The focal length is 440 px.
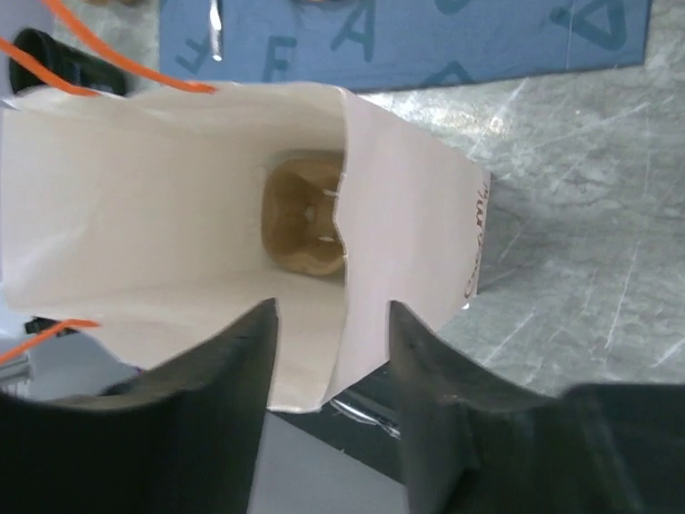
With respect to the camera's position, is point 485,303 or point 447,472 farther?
point 485,303

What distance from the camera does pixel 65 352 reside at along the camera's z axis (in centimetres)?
71.2

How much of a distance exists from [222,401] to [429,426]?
0.042 meters

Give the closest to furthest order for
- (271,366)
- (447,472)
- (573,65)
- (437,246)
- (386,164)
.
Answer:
(447,472)
(271,366)
(386,164)
(437,246)
(573,65)

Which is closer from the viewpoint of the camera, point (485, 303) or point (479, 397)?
point (479, 397)

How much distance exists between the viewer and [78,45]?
0.617 metres

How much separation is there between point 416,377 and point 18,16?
0.816m

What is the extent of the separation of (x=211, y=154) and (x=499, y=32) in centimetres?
25.6

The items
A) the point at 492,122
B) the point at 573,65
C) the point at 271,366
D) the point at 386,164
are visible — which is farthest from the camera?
the point at 492,122

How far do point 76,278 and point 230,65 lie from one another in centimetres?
32.2

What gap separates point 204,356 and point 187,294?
0.241m

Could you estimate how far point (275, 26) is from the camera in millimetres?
455

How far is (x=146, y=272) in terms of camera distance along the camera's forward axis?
0.308m

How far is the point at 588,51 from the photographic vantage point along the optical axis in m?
0.327

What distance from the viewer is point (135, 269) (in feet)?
0.979

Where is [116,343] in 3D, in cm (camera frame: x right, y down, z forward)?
(-11.5, 4.4, 22.1)

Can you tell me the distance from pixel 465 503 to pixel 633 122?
0.353 meters

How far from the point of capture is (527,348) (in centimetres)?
37.4

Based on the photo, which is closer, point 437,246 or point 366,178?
point 366,178

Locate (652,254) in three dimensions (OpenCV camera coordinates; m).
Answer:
(0.234, -0.002, 0.324)

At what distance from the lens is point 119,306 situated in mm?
269

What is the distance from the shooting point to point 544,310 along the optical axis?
364 mm

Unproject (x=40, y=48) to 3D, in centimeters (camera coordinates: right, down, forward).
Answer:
(-34.8, -24.0, 50.2)
